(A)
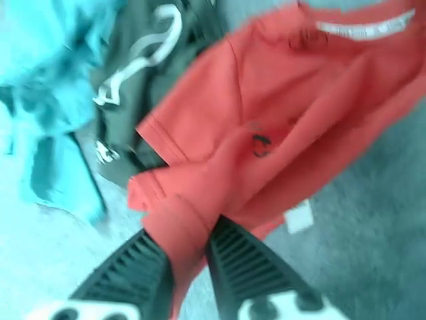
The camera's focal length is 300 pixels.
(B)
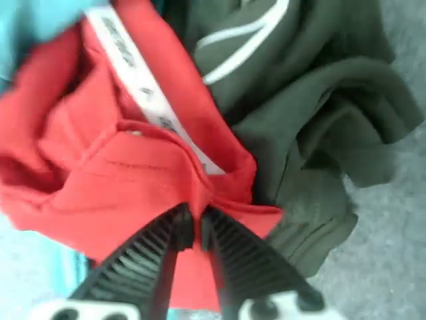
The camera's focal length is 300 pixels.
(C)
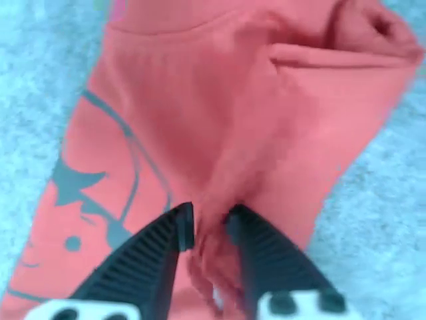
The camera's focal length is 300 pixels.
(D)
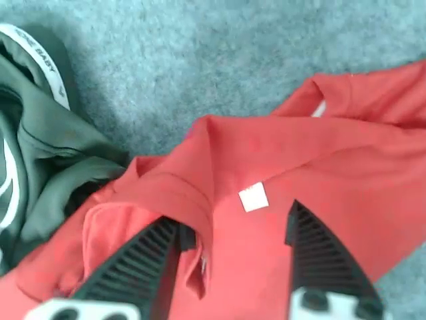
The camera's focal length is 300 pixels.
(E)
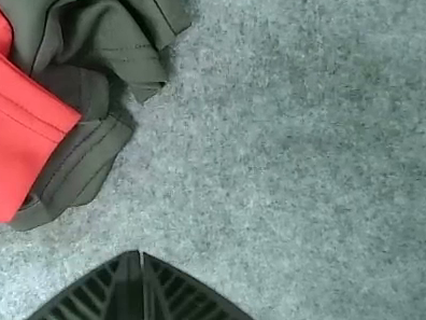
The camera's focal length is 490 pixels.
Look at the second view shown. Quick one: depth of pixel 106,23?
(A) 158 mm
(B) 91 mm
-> A
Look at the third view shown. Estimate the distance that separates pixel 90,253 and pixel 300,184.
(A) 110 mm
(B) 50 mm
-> A
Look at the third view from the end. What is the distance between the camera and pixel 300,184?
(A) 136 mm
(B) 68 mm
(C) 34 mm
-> A
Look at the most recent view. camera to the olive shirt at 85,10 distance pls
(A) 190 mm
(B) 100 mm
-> A
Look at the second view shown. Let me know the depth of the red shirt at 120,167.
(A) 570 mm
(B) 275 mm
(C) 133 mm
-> C
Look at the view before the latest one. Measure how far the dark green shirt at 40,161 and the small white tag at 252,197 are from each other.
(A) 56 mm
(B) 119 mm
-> B
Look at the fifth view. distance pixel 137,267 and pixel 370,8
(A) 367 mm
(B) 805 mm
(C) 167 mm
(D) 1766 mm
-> C
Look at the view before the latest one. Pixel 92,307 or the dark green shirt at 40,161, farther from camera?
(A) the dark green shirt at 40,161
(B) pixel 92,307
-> A
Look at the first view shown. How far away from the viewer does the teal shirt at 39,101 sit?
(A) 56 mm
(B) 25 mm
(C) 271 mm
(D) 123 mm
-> C
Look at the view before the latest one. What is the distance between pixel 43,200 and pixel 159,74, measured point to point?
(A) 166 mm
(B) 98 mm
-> B
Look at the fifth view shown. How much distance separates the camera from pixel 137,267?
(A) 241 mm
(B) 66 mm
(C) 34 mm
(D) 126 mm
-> D
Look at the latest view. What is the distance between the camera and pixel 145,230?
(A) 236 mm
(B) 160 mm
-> A
